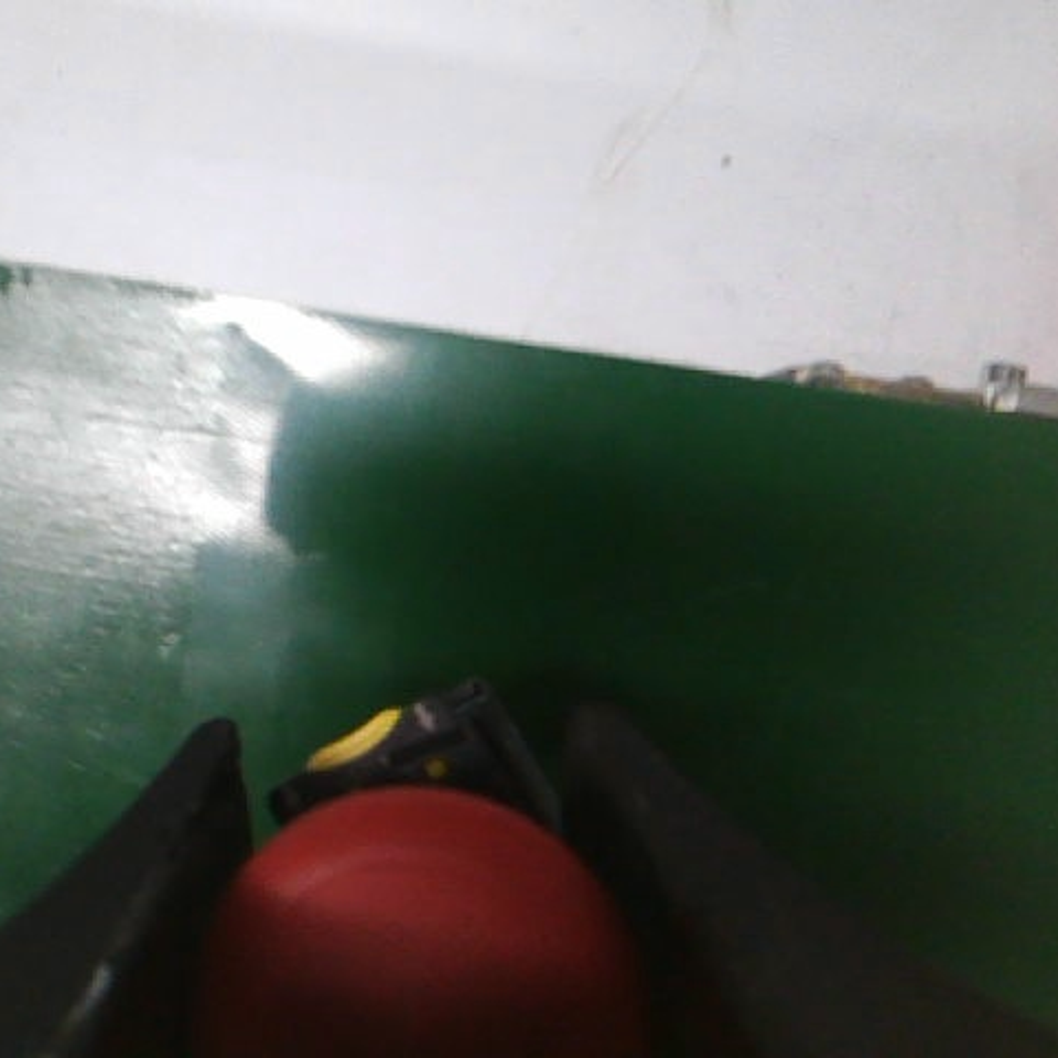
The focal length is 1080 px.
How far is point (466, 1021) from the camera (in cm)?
8.5
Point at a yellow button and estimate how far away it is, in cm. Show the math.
Pixel: (371, 732)
Opposite edges: (312, 770), (402, 714)
Span in pixels = √((402 − 312)² + (770 − 714)²) = 106 px
Physical span ≈ 1.3 cm
Distance = focal length × physical span ÷ span in pixels = 1080 × 1.3 ÷ 106 = 13.2 cm
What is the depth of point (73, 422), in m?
0.178
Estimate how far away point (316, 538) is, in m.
0.179
